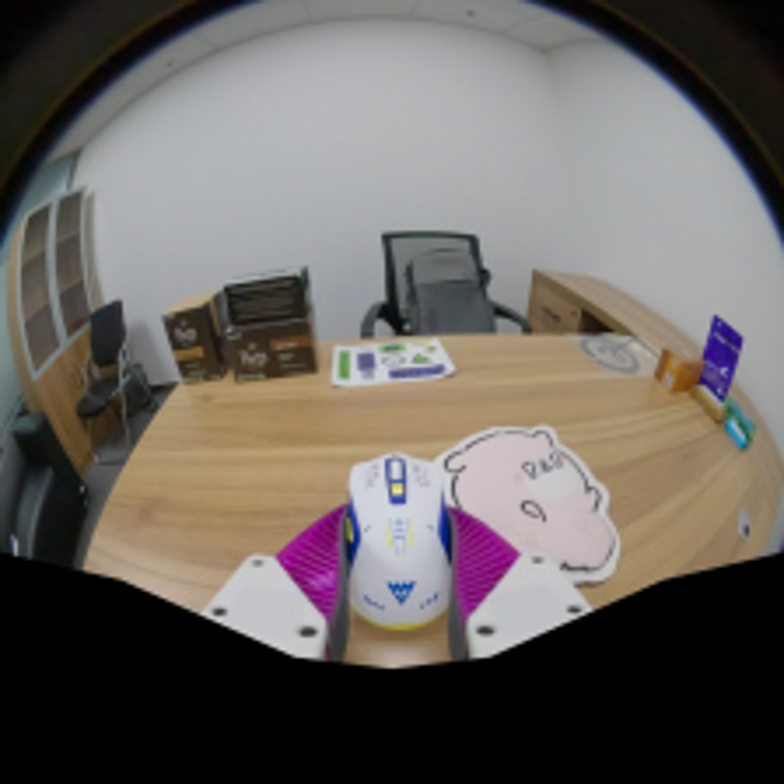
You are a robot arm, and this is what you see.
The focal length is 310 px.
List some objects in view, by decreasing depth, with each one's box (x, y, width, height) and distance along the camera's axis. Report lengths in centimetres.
wooden cabinet: [528, 270, 88, 62]; 118.8 cm
black office chair: [360, 231, 172, 109]; 112.2 cm
white sticker sheet: [332, 340, 123, 48]; 53.2 cm
brown cardboard box: [224, 312, 94, 70]; 46.1 cm
brown cardboard box: [161, 294, 67, 91]; 43.6 cm
pink pig mouse pad: [434, 427, 186, 157]; 30.1 cm

